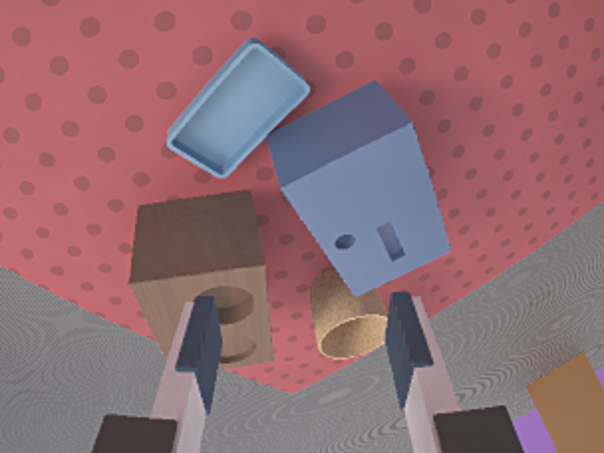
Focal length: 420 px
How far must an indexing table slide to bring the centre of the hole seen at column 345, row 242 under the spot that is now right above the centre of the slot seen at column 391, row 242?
0.03 meters
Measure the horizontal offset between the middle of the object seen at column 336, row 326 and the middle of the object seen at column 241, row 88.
0.17 meters
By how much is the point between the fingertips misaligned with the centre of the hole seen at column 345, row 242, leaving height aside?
0.06 meters
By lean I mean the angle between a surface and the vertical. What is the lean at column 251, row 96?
90 degrees
